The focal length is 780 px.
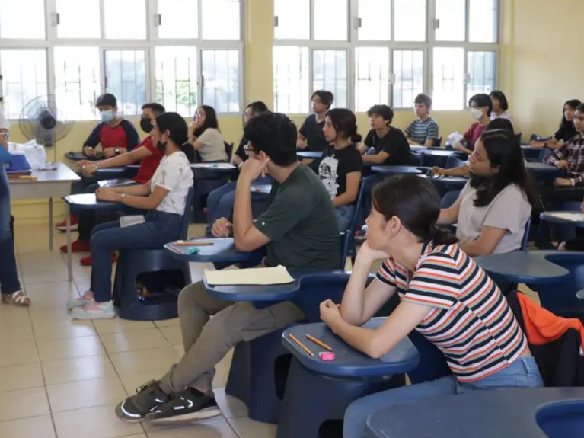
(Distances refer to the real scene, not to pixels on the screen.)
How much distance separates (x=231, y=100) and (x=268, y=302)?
6212 millimetres

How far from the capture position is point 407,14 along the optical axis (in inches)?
366

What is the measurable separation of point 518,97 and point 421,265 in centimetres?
826

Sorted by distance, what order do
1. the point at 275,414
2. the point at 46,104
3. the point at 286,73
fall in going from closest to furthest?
the point at 275,414, the point at 46,104, the point at 286,73

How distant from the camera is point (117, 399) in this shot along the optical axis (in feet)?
10.2

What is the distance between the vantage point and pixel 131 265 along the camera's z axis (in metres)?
4.21

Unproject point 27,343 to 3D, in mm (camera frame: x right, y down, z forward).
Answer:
(-1301, 609, 3847)

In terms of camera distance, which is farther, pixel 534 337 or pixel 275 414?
pixel 275 414

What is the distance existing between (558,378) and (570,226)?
372 cm

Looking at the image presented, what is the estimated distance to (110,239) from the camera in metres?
4.12

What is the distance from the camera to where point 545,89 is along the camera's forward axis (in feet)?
29.7

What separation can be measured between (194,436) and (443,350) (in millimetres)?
1176

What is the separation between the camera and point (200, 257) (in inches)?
118

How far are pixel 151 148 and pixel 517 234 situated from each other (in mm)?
2742

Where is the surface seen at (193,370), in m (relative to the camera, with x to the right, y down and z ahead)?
(-0.35, 0.53, 2.75)

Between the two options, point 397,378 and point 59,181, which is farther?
point 59,181

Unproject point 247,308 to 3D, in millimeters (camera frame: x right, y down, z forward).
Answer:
(-156, 310, 2713)

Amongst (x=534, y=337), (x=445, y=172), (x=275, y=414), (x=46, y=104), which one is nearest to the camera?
(x=534, y=337)

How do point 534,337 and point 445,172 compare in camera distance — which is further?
point 445,172

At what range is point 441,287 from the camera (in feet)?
6.00

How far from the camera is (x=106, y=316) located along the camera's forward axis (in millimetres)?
4235

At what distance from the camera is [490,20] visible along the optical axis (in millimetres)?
9757

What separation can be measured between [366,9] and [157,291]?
565 cm
